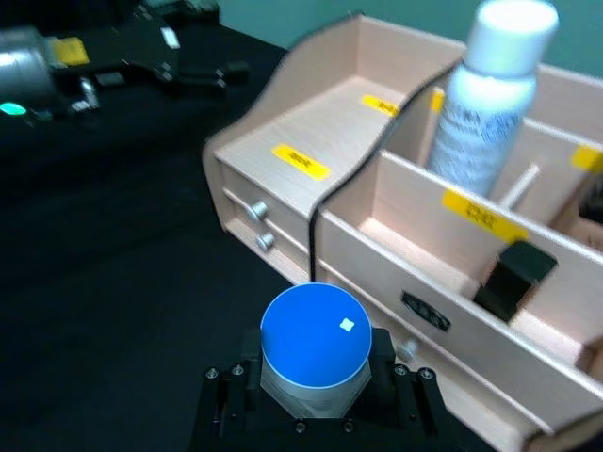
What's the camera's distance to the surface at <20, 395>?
About 24.8 cm

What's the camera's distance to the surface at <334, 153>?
About 27.9 cm

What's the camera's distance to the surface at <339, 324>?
About 15.5 cm

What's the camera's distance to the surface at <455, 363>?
About 20.9 cm

